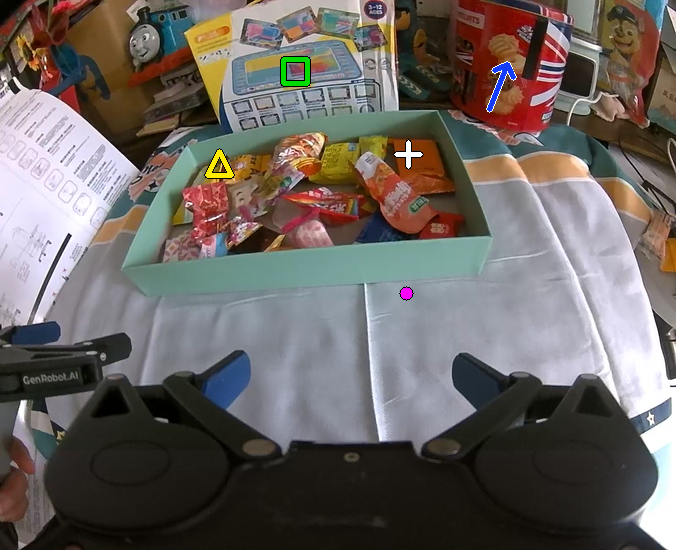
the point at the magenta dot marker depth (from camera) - 29.6 cm
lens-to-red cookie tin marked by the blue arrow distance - 33.4 cm
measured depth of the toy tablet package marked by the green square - 39.8 cm
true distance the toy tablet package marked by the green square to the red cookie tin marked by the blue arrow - 31.8 cm
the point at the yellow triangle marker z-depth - 43.9 cm
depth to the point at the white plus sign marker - 37.9 cm
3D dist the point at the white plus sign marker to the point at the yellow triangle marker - 28.6 cm
